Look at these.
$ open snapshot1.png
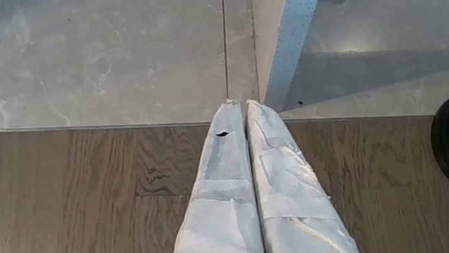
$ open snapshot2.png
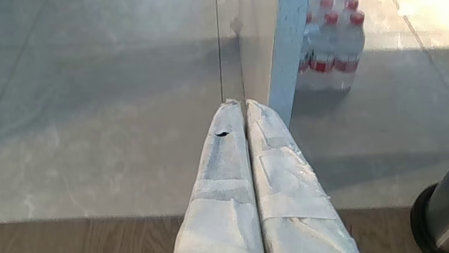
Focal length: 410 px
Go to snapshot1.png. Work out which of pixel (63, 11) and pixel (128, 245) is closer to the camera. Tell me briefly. Pixel (128, 245) is closer.
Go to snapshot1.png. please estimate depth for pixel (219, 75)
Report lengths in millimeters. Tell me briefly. Somewhere near 814 millimeters.
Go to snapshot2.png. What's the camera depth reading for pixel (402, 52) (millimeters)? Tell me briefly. It's roughly 1234 millimeters from the lens.
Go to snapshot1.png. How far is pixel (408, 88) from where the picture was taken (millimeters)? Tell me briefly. Approximately 807 millimeters.
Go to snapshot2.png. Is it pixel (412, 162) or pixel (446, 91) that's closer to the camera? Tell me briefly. It's pixel (412, 162).
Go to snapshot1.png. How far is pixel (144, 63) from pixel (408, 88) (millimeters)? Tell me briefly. My estimate is 522 millimeters.
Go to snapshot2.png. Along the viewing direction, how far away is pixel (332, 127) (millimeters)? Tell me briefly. 1030 millimeters or so.
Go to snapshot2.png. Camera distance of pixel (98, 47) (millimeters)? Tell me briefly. Pixel (98, 47) sits about 1263 millimeters away.
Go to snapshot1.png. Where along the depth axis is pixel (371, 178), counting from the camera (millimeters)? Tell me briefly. Close to 734 millimeters.
